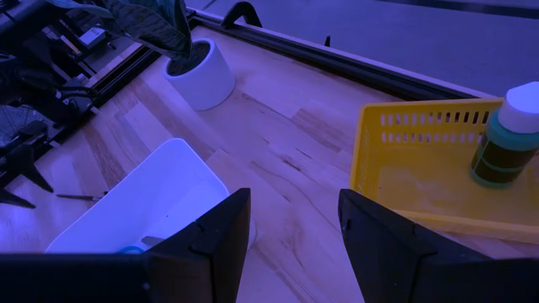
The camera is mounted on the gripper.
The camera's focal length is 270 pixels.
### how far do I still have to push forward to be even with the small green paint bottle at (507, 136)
about 0.087 m

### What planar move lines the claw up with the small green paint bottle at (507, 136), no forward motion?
right: 0.156 m, up: 0.000 m

